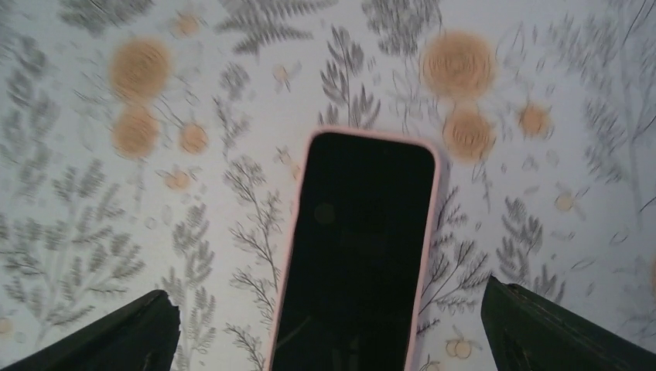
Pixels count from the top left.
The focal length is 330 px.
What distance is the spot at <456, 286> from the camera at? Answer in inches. 7.2 inches
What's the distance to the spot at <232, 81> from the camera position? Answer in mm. 202 millimetres
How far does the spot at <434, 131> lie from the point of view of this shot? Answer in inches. 7.5 inches
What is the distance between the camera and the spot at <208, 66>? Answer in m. 0.204 metres
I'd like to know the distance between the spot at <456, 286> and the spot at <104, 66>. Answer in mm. 252 millimetres
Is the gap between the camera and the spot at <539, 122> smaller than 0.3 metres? yes
